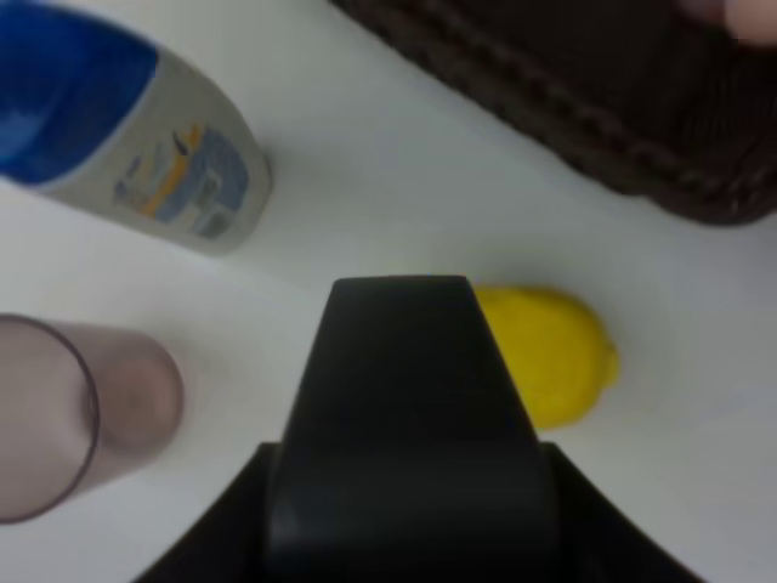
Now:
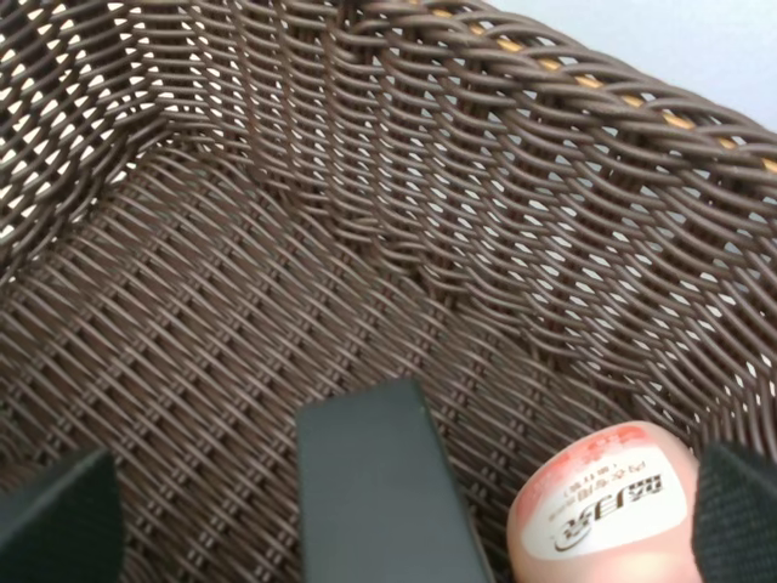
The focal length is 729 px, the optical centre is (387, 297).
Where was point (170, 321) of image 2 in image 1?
out of view
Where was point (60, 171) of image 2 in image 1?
out of view
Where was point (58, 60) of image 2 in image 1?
out of view
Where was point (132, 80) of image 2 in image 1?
out of view
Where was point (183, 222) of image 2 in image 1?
out of view
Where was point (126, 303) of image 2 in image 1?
out of view
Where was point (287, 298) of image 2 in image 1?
out of view
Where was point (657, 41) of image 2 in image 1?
out of view
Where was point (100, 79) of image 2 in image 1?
out of view
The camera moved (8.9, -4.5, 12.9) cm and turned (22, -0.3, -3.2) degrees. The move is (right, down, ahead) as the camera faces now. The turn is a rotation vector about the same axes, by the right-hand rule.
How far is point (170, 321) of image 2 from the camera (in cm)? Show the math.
Match in image 1: out of view, so can't triangulate
Estimated depth ≈ 25.4 cm
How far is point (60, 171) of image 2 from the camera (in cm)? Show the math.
Match in image 1: out of view, so can't triangulate
Estimated depth ≈ 26.6 cm
